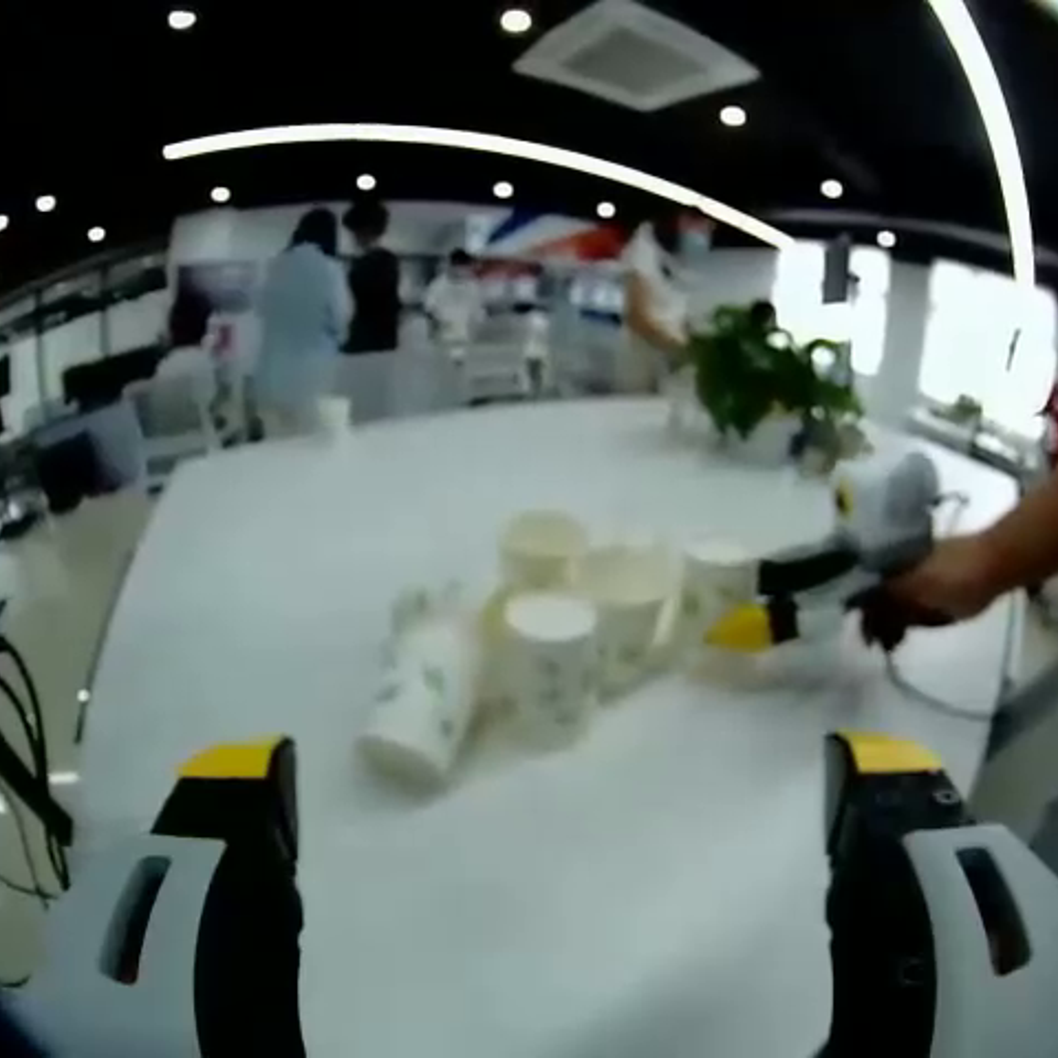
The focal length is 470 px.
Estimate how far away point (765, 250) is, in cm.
490.0
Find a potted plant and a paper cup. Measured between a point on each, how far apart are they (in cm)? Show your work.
Potted plant: at (768, 395), depth ≈ 78.5 cm
Paper cup: at (552, 651), depth ≈ 24.6 cm
Offset in the image plane ≈ 52.7 cm
Depth offset = 78.5 − 24.6 = 53.9 cm
Straight-line distance = √(offset in the image plane² + depth offset²) = √(52.7² + 53.9²) = 75.4 cm
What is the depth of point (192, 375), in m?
1.614
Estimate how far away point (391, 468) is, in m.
0.717
